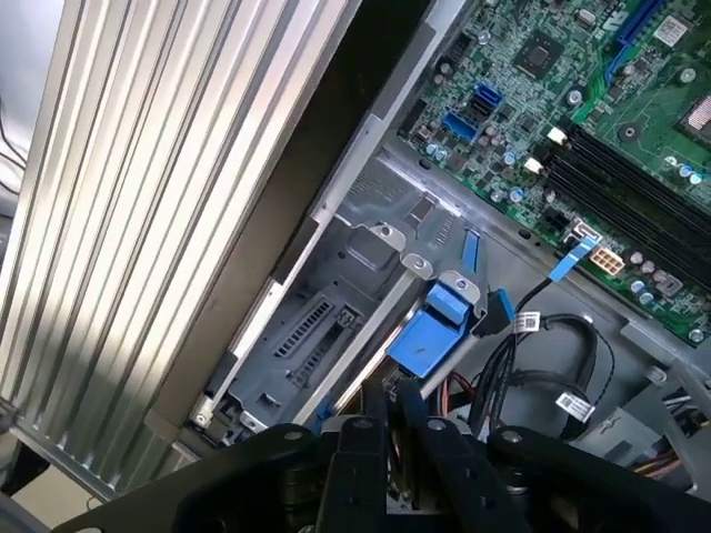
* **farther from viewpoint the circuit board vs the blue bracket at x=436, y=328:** The circuit board
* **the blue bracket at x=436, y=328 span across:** 0.8 inches
